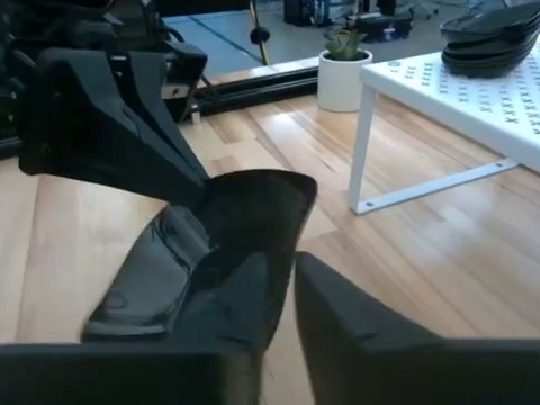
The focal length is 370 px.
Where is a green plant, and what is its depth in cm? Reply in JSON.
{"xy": [344, 39], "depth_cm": 52.1}
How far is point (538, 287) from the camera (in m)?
0.277
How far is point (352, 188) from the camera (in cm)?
34.4
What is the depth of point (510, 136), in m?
0.183
